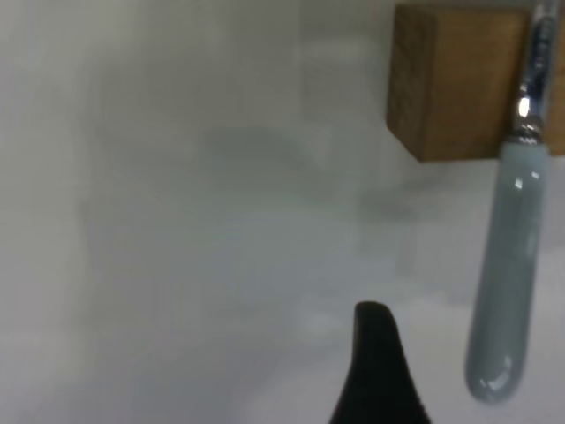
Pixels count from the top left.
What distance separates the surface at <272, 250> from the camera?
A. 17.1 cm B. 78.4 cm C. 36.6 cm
A
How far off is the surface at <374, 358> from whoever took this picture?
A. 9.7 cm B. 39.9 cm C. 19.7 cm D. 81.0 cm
A
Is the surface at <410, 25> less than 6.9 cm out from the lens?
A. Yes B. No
B
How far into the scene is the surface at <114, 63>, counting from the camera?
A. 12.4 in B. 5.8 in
B
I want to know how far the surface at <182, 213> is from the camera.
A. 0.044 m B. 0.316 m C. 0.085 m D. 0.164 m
D
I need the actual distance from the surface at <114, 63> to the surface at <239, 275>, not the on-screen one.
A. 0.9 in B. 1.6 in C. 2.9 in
C
